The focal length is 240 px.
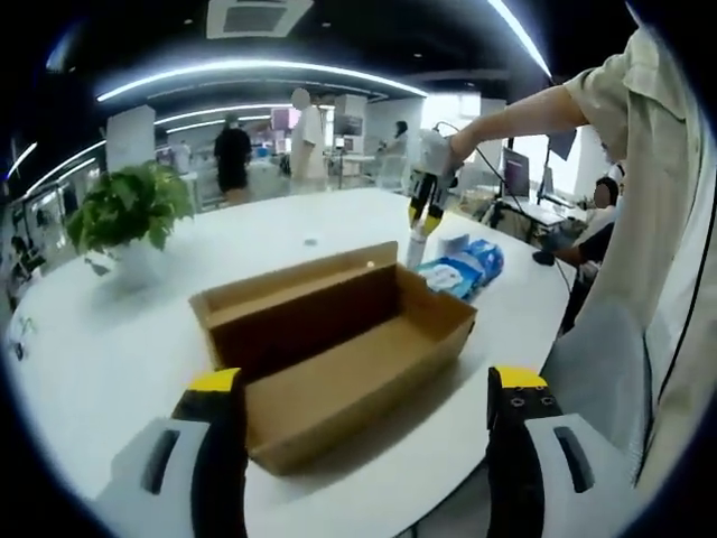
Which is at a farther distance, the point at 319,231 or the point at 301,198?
the point at 301,198

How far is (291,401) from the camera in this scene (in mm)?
239

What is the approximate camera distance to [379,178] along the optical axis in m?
2.942

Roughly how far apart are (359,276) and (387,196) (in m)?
0.960

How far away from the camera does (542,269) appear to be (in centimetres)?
58.8

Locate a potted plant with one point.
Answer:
(122, 207)

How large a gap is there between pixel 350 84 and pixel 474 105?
3.002 metres

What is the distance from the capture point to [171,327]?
11.92 inches

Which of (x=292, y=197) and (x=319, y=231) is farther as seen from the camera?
(x=292, y=197)

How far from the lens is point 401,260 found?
57.8 cm

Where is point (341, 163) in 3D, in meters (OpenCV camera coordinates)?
(-0.441, -1.737, 3.679)

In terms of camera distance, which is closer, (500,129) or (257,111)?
(500,129)

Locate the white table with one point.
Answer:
(112, 348)

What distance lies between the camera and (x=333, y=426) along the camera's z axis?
16.5 cm

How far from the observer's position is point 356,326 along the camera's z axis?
0.360 m

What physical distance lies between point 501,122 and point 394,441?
49.7 cm

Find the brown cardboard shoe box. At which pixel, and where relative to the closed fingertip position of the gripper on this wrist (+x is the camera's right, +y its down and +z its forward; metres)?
[337,336], offset (-0.042, 0.053, 0.216)

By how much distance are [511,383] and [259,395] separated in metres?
0.272

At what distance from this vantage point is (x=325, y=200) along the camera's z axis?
3.501 ft

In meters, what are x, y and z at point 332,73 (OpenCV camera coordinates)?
(-0.775, -4.241, 3.866)
